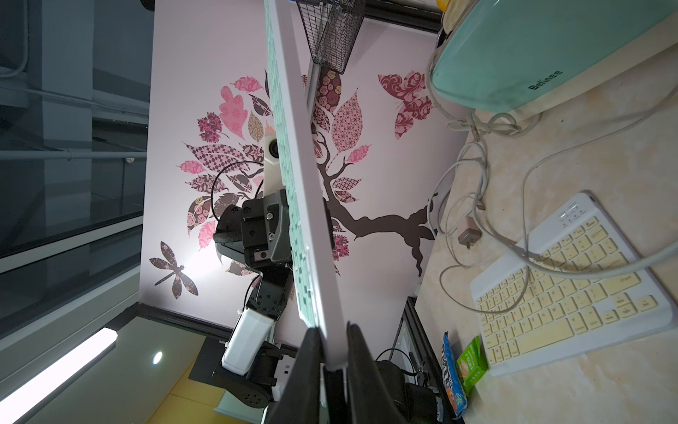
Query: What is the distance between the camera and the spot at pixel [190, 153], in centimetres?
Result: 74.4 centimetres.
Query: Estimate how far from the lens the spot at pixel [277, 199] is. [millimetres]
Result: 234 millimetres.
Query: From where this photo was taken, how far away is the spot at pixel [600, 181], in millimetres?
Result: 281 millimetres.
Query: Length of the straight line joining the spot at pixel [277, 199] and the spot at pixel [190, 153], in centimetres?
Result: 65.7 centimetres.
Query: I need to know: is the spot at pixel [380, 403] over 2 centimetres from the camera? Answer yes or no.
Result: Yes.
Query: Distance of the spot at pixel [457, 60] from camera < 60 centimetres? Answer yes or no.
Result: Yes.
